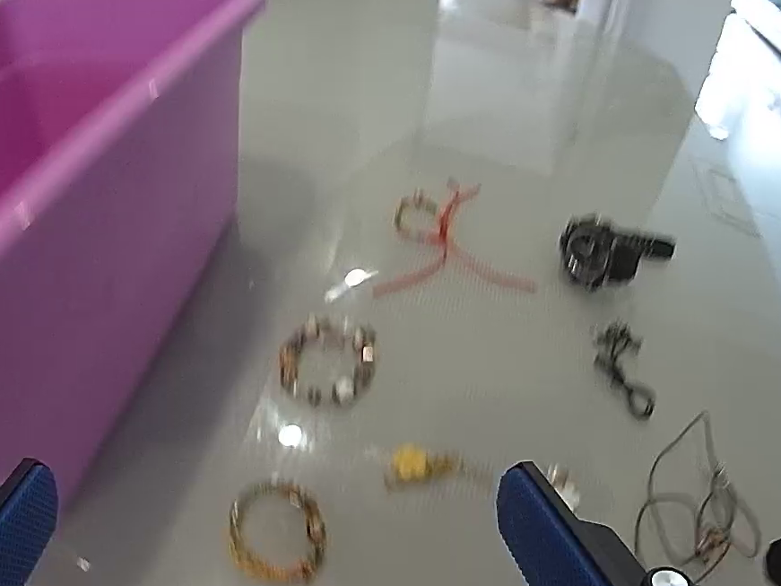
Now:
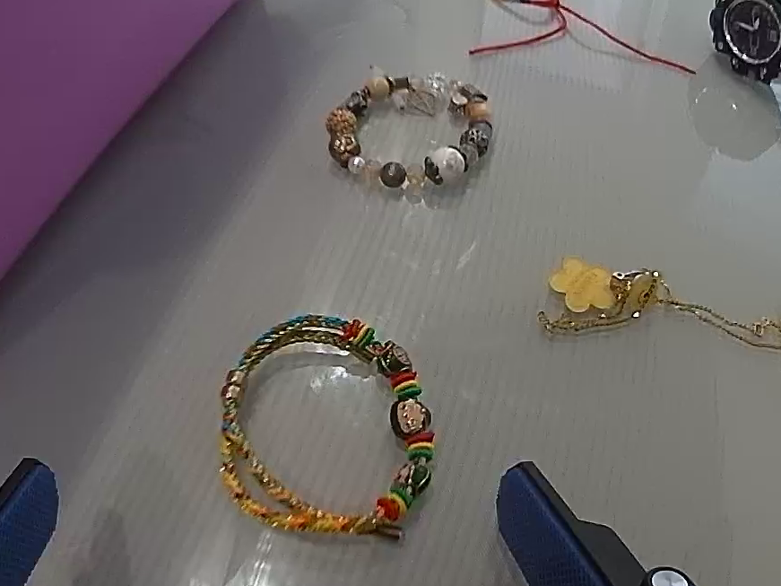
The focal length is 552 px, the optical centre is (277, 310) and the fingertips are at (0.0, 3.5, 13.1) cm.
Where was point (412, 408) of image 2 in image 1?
[316, 527]
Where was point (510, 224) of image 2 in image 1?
[378, 426]
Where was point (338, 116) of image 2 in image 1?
[285, 354]
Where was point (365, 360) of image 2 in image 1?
[295, 503]
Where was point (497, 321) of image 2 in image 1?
[364, 482]
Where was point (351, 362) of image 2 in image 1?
[288, 504]
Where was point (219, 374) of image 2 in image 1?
[225, 505]
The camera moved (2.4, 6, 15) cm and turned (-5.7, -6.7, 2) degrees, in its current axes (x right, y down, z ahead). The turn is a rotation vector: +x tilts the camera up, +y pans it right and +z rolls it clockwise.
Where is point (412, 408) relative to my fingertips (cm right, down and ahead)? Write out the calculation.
Same point in image 1: (316, 527)
Lens distortion: too large to triangulate
Estimated depth ~ 12.4 cm
Right of the camera = (x - centre x) * depth / focal length = (412 - 277) * 12.4 / 552 = 3.0 cm
Down from the camera = (y - centre y) * depth / focal length = (408 - 310) * 12.4 / 552 = 2.2 cm
From the fingertips = (right, down, depth) - fingertips = (3.0, 2.2, 12.4) - (0.0, 3.5, 13.1) = (3.0, -1.3, -0.7) cm
Would the fingertips close on that exact spot? maybe
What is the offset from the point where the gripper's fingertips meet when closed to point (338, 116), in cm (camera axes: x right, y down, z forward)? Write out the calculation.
Same point in image 1: (285, 354)
Lens distortion: small
Corrected for the turn = (285, 354) rotated by (5.7, 6.7, -2) degrees = (350, 298)
Shift in y = 298 - 116 = 182 px
Pixels from centre = 298 - 310 = -12 px
Depth = (focal length * move down - pixels from centre * move ahead) / shift = (552 * 6 - (-12) * 15) / 182 = (3312 - (-180)) / 182 = 3492 / 182 = 19.2 cm
Right of the camera ~ 2.2 cm
Down from the camera ~ -7.1 cm
From the fingertips = (right, down, depth) - fingertips = (2.2, -7.1, 19.2) - (0.0, 3.5, 13.1) = (2.2, -10.6, 6.1) cm
Would the fingertips close on that exact spot? no
